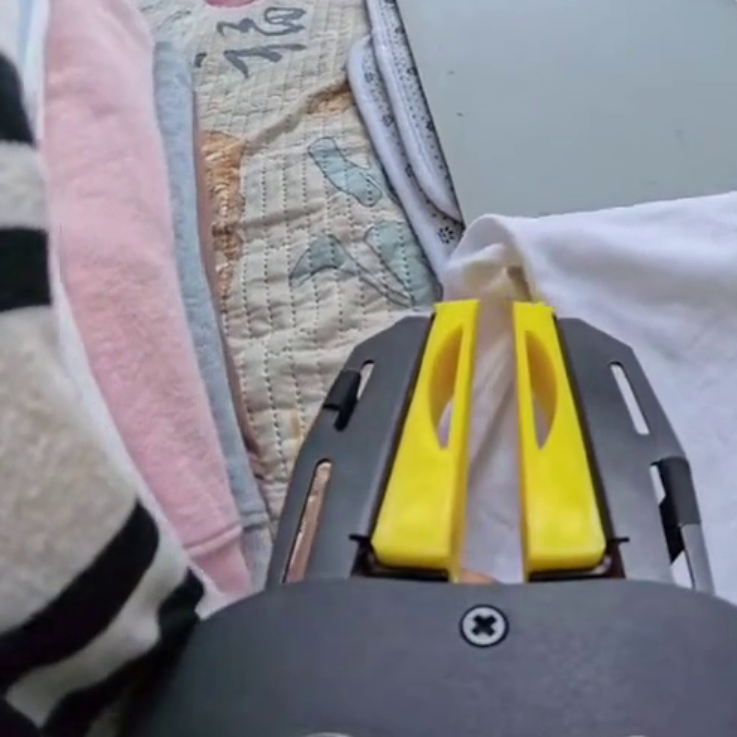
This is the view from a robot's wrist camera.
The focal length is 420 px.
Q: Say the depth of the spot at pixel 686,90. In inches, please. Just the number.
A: 10.3
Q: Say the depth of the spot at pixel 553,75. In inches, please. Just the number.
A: 11.3
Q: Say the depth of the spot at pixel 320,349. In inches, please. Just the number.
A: 10.8
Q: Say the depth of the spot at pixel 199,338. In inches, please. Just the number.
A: 8.9
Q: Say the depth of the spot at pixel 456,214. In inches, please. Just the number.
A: 10.5
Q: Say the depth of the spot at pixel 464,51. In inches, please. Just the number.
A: 12.1
